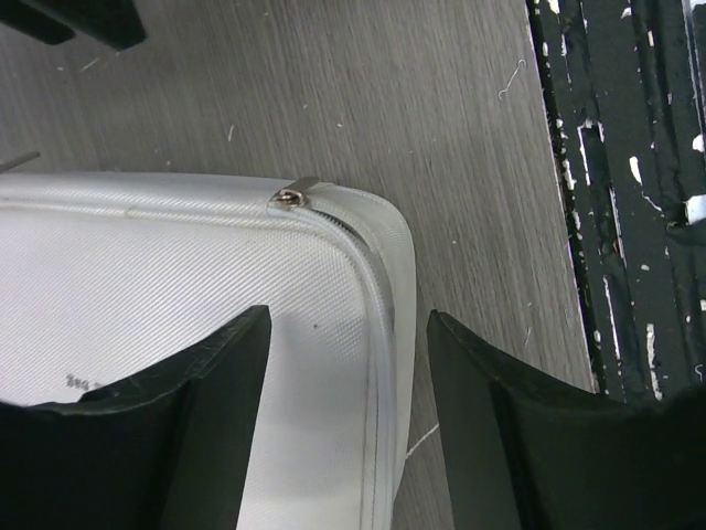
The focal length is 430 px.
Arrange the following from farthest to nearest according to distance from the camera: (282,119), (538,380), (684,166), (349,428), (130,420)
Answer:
(282,119) > (684,166) > (349,428) > (538,380) > (130,420)

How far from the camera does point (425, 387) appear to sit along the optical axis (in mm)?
263

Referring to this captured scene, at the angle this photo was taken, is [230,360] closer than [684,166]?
Yes

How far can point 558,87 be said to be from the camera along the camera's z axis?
0.699ft

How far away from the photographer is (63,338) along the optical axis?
0.648 feet

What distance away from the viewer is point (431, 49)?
226 mm

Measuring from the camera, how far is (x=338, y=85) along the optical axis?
0.243m

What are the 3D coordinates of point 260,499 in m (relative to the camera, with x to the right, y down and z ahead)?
(-0.041, 0.102, 0.189)

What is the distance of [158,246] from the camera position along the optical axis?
0.183 m

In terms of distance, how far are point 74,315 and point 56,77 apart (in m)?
0.199

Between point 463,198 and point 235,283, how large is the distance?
132mm

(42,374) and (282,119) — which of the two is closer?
(42,374)

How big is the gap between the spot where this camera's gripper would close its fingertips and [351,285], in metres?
0.016

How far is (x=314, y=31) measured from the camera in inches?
9.47

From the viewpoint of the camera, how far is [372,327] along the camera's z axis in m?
0.162

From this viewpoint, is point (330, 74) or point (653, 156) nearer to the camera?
point (653, 156)

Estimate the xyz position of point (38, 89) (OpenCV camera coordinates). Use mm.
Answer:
(-222, -125, 301)

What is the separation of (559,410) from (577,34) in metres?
0.211

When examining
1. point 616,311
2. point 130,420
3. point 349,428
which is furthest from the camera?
point 616,311

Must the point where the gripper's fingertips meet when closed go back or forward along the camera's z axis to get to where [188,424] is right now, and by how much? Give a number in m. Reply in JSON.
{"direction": "back", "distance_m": 0.073}

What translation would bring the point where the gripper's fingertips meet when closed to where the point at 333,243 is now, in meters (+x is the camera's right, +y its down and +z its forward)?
(-0.005, -0.026, 0.011)

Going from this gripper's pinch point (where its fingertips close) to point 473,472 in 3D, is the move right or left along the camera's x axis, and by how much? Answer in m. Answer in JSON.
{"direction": "right", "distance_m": 0.028}

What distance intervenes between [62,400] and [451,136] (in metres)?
0.237

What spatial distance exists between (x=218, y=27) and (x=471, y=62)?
5.90 inches

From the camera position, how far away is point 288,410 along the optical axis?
0.587 ft

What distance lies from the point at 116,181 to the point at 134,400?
168 mm

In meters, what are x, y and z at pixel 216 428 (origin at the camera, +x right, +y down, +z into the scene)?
(-0.029, 0.035, 0.092)
